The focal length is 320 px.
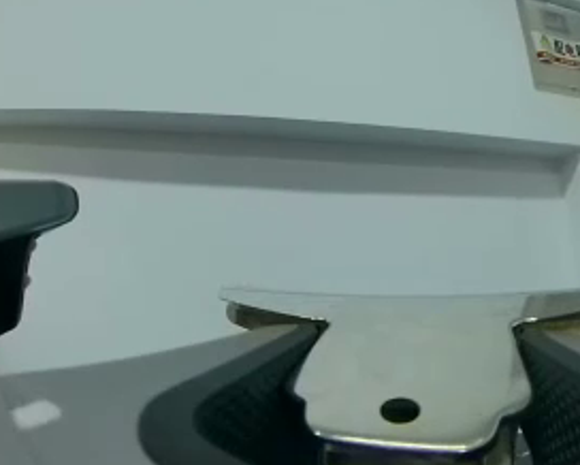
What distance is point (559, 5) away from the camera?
0.780 metres

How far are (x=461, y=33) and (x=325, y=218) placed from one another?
73.1 centimetres

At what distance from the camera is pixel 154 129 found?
3.184ft

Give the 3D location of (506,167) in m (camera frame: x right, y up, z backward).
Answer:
(0.703, 0.202, -0.877)

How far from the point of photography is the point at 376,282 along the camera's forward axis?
89.9cm

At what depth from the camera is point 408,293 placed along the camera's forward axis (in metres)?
0.883

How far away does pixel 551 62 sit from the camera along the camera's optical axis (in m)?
0.768

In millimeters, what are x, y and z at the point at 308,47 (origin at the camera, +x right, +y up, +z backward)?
(22, 507, -821)

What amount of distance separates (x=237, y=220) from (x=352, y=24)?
0.662 m

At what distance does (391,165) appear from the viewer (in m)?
0.925

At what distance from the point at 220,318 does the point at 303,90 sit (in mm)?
651

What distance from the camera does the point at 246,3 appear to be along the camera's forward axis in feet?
2.820

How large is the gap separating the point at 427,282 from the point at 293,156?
0.544m

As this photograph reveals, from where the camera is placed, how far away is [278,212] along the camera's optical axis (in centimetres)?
94.9

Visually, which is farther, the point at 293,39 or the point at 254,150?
the point at 254,150

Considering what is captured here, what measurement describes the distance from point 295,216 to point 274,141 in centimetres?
23.4

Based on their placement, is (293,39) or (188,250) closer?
(293,39)

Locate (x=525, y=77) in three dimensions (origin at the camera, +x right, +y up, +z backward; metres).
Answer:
(0.715, 0.483, -0.738)

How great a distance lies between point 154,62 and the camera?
865mm

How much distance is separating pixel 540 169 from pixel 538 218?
184mm
